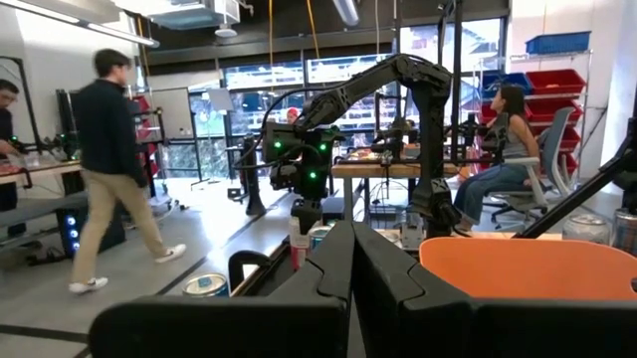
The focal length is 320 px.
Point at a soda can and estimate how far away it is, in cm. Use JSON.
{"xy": [206, 284], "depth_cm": 39.0}
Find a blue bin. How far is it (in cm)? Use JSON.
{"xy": [560, 43], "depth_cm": 417.5}
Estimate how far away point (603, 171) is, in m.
0.620
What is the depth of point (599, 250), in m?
0.473
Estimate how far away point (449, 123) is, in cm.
214.8
